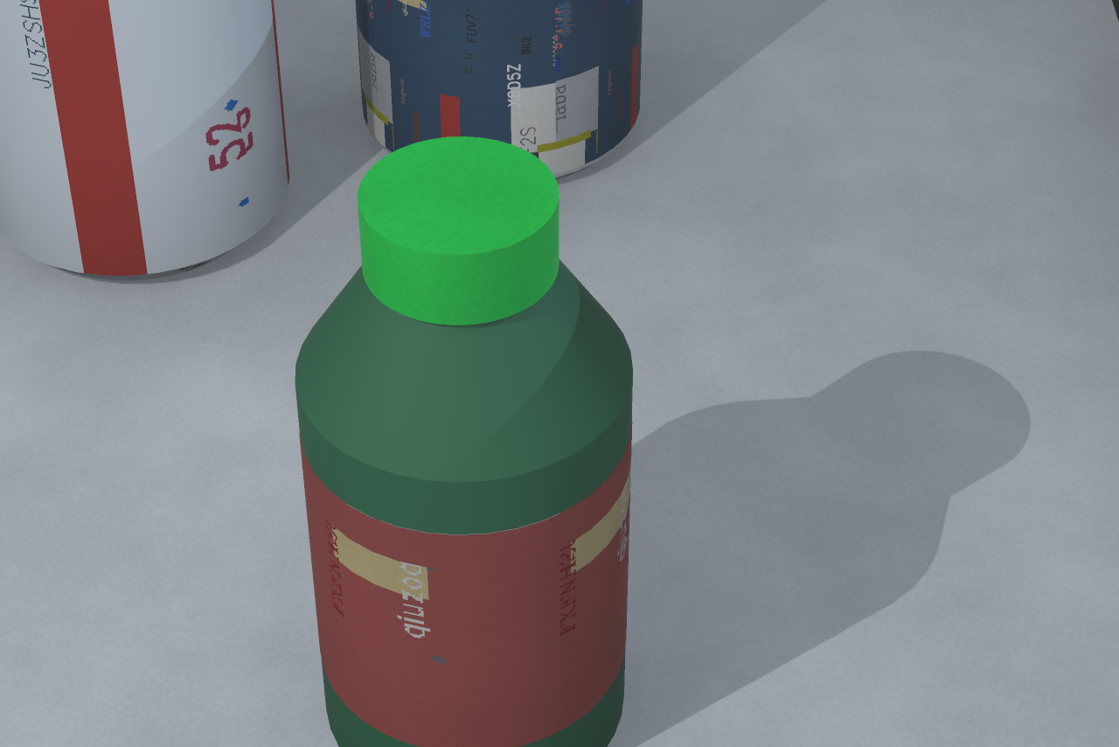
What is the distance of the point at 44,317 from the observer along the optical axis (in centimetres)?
49.9

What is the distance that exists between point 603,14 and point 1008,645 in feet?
0.56

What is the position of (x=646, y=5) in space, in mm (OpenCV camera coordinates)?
(22, -94, 596)

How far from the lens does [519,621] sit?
0.37 m

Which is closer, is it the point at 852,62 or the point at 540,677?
the point at 540,677

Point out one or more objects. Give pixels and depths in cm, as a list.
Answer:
- bottle [467,466]: 34.7 cm

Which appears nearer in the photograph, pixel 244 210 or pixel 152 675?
pixel 152 675

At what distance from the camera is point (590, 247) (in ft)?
1.70

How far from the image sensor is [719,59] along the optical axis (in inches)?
22.71

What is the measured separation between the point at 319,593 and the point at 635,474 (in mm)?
94

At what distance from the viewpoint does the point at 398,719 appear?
0.39 m

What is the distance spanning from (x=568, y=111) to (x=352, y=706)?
0.18 meters

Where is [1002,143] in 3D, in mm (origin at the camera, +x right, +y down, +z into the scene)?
(105, -54, 549)

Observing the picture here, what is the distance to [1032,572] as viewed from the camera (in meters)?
0.44

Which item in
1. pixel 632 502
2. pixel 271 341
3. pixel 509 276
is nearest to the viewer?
pixel 509 276

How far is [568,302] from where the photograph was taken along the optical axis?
0.35 metres

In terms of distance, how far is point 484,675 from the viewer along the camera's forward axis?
37.5 cm

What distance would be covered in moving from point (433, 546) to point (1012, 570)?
135 millimetres
